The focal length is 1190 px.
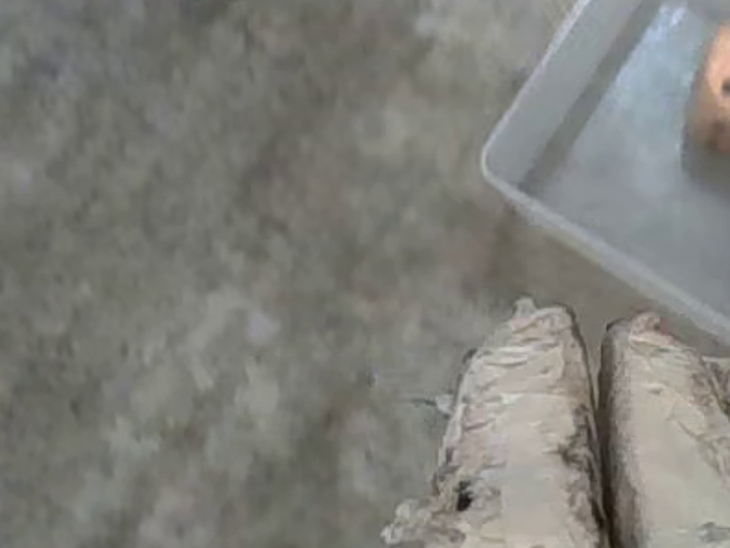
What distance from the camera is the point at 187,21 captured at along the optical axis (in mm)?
637

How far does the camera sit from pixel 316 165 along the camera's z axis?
61.2 centimetres

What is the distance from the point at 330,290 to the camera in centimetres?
59.8

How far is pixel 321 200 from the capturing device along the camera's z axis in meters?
0.608

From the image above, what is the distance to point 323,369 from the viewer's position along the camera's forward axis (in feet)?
1.938

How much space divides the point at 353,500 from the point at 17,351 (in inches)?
7.32

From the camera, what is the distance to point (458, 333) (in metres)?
0.587

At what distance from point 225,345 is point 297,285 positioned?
4.7 centimetres

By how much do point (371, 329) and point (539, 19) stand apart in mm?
177

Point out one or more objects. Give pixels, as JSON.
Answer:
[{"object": "clear box", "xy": [592, 155]}]

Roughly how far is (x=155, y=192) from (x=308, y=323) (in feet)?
0.339

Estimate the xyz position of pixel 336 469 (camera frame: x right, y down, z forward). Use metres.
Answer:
(-0.014, 0.097, 0.580)

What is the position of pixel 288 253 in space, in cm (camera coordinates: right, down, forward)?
(-3.8, -0.8, 60.5)

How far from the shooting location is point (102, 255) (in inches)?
24.36

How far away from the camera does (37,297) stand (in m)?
0.619
